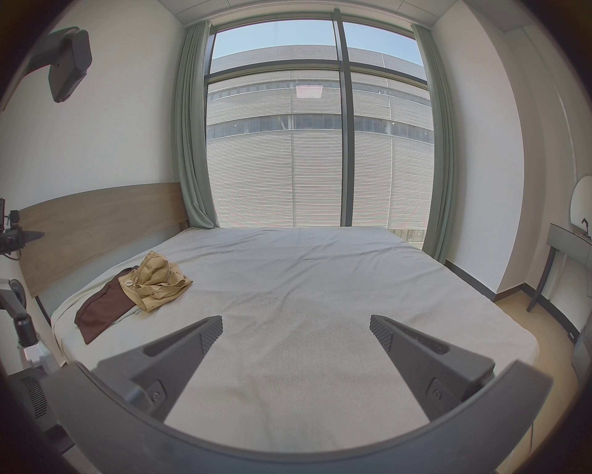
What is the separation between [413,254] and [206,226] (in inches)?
66.36

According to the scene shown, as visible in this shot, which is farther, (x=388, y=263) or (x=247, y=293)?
(x=388, y=263)

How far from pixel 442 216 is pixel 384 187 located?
668 mm

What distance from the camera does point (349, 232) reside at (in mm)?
1255

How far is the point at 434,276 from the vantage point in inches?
22.96

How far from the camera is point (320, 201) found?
1.53m

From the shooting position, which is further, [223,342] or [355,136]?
[355,136]

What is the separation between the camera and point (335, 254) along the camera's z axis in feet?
2.83

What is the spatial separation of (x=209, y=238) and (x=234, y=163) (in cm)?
76.2

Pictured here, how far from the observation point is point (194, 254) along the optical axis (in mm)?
866

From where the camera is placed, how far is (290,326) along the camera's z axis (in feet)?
1.33

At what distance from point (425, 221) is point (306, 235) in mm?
1329

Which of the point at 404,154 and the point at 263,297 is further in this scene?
the point at 404,154

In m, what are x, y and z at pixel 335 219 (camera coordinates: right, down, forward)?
(0.406, -0.178, 1.577)

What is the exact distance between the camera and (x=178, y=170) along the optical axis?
3.996 ft

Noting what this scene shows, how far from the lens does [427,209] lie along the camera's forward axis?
1.37 meters

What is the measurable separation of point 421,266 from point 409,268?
0.09 meters

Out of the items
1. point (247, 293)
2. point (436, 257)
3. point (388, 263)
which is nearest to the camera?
point (247, 293)

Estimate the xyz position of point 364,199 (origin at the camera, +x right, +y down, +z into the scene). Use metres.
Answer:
(0.642, -0.355, 1.403)

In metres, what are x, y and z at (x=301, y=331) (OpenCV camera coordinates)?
(0.015, 0.250, 0.388)

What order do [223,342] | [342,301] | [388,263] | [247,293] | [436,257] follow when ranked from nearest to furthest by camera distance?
[223,342] < [342,301] < [247,293] < [388,263] < [436,257]

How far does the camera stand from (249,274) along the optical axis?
0.68 metres

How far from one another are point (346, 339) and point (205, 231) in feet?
4.54
